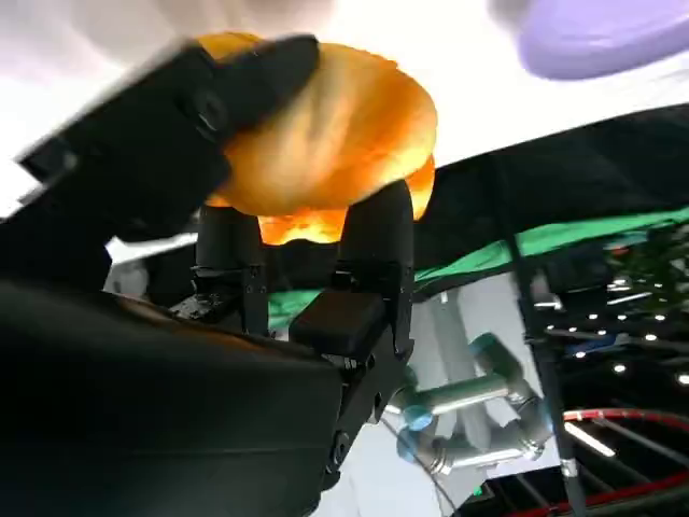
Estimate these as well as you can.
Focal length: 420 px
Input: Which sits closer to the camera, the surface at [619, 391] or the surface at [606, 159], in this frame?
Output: surface at [606, 159]
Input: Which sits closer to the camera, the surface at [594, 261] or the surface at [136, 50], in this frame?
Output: surface at [136, 50]
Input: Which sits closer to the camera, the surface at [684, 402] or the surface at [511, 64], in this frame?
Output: surface at [511, 64]
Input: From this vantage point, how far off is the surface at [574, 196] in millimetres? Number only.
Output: 748
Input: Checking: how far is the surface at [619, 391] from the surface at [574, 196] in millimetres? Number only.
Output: 4788
